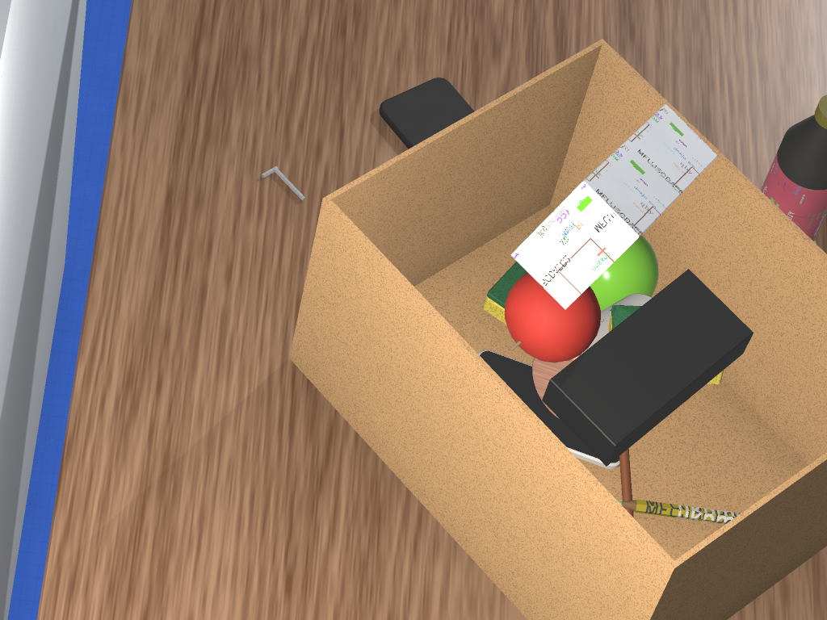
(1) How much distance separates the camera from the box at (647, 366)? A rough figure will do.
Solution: 2.0 m
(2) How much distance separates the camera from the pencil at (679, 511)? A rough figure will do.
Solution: 2.1 m
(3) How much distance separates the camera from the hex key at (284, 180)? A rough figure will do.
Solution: 2.3 m
